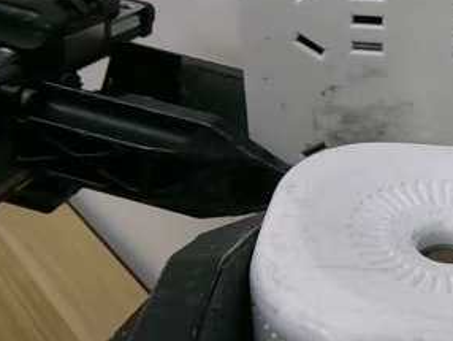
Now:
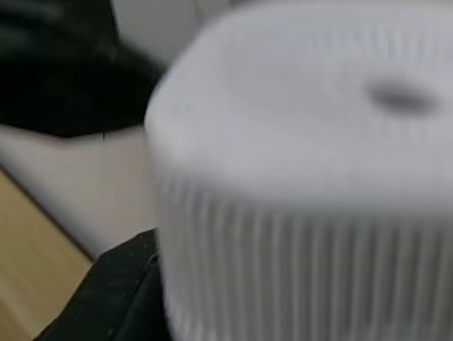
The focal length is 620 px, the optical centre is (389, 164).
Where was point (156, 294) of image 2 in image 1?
on the gripper
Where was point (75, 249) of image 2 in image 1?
[133, 280]
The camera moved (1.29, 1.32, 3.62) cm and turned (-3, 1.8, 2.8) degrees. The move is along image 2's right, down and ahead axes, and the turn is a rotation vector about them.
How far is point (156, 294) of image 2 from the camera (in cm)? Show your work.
Match in image 1: it moves with the camera, so can't triangulate
Depth by eye ≈ 7.0 cm
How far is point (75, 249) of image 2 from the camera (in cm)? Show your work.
Match in image 1: (133, 280)
Lens distortion: small
Corrected for the turn = (133, 280) rotated by (3, -1.8, -2.8) degrees = (118, 261)
Shift in x = 118 - 75 = 43 px
Pixels from centre = 118 - 389 = -271 px
Depth = (focal length * move right - pixels from centre * move ahead) / shift = (620 * 1.29 - (-271) * 3.62) / 43 = (799.8 - (-981.02)) / 43 = 1780.82 / 43 = 41.4 cm
